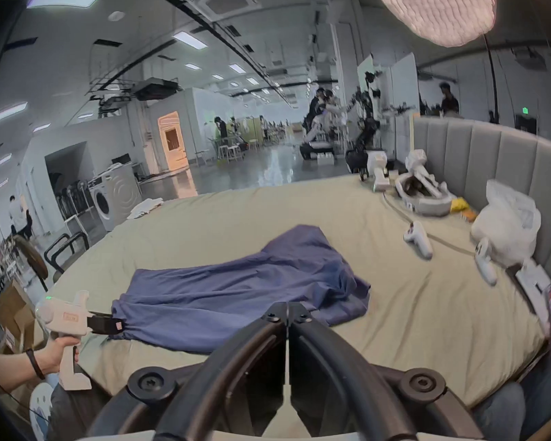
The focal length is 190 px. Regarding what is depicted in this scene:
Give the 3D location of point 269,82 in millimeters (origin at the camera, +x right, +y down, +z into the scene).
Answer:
(-316, -5082, 6010)

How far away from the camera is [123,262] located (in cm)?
61.9

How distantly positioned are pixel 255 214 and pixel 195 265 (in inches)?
13.33

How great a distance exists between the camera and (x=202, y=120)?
20.049ft

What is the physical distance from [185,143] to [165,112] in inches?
61.51

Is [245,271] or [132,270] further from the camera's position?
[132,270]

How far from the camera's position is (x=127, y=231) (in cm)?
90.3

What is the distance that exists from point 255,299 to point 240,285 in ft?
0.206

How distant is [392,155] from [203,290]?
2924 mm

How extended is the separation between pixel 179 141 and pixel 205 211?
7.009 metres

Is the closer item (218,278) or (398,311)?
(398,311)

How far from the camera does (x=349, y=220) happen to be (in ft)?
2.081

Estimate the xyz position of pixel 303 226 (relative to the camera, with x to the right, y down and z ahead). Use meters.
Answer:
(0.083, 0.017, 0.573)

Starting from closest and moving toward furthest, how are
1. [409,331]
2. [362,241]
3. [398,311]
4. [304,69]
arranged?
[409,331] → [398,311] → [362,241] → [304,69]

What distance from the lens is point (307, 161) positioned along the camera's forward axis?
3.910m

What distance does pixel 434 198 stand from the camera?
0.523 meters

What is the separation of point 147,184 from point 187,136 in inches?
88.45

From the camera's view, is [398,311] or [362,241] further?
[362,241]

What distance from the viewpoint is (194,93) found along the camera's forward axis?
18.177 feet

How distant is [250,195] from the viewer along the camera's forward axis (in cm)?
102.7

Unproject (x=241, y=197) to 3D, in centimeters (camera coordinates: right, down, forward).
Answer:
(-18.4, -12.3, 102.5)

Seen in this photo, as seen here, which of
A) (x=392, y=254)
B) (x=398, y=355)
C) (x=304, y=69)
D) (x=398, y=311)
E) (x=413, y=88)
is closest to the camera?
(x=398, y=355)

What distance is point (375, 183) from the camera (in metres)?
0.804
